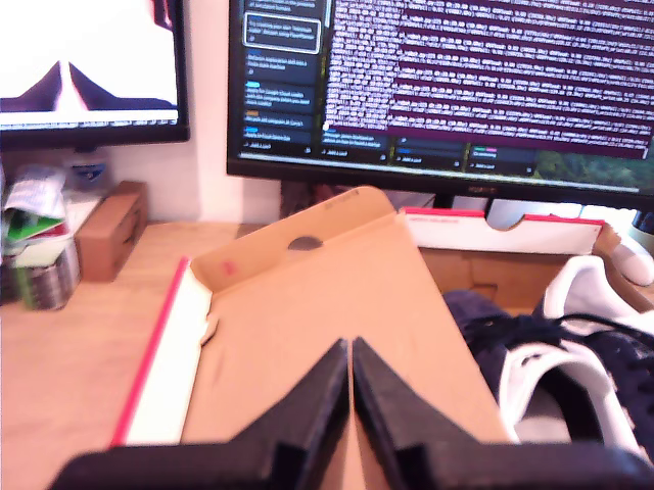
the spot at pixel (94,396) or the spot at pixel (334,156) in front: the spot at pixel (94,396)
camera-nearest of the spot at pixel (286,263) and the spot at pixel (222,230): the spot at pixel (286,263)
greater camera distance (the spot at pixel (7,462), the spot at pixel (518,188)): the spot at pixel (518,188)
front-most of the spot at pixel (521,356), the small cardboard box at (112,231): the spot at pixel (521,356)
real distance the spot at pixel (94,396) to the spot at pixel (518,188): 45.2 centimeters
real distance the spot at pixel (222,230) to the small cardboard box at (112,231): 16.1 centimeters
